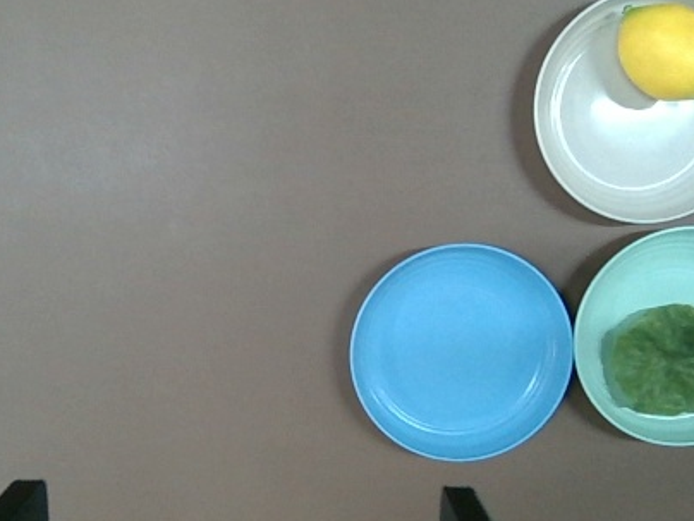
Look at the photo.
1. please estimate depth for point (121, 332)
60.2 centimetres
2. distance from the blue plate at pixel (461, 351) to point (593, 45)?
29.0 centimetres
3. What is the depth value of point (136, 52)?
57.7 centimetres
